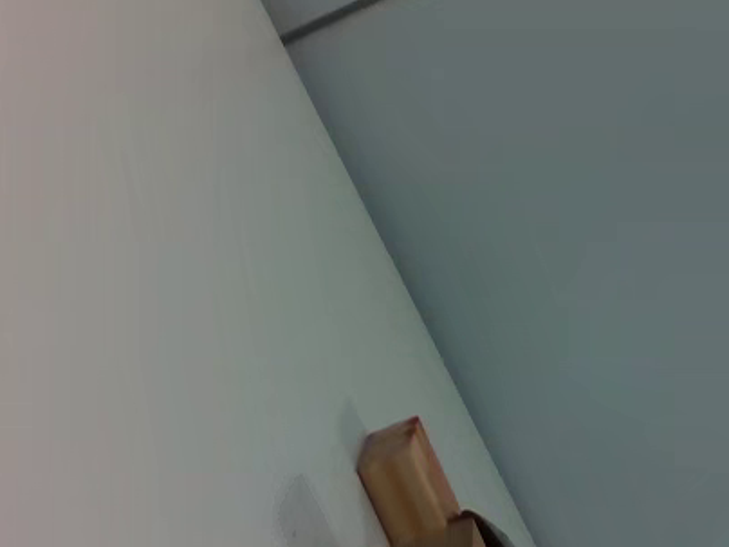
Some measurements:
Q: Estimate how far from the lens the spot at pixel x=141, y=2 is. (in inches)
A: 10.7 in.
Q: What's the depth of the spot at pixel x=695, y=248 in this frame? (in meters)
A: 0.496 m.
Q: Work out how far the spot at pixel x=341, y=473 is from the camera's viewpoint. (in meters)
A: 0.262 m.
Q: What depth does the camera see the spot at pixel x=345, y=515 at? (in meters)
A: 0.250 m.
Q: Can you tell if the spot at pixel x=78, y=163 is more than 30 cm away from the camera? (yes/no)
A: No.
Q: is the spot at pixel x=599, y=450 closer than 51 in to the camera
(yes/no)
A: Yes.
